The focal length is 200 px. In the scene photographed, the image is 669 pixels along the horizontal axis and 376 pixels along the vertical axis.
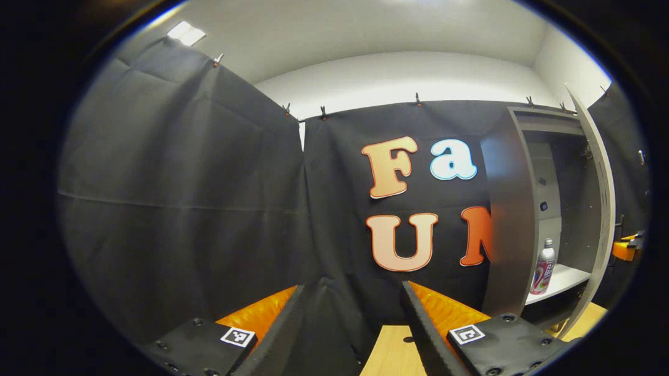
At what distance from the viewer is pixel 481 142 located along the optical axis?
62.6 cm

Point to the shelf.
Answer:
[566, 278]

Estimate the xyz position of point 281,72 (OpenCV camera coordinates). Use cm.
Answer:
(-72.8, -173.7, 213.9)

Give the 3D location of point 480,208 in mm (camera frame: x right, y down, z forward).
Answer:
(658, 102, 714)

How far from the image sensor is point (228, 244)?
53.7 centimetres

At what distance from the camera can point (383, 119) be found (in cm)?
104.3

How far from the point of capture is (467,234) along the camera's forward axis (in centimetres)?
72.5

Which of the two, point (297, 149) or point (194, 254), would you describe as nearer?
point (194, 254)

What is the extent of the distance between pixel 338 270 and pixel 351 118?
983 millimetres

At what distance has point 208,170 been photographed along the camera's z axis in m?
0.517

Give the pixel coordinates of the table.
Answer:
[390, 373]

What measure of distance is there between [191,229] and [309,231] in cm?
62.9

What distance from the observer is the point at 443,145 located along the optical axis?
0.871 metres

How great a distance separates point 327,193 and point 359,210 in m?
0.206

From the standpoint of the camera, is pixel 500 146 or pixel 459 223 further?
pixel 459 223

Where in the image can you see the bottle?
(542, 268)

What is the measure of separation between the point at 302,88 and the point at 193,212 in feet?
6.315

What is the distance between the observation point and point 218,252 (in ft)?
1.625

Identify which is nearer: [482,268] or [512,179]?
[512,179]

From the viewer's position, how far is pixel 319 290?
882 mm
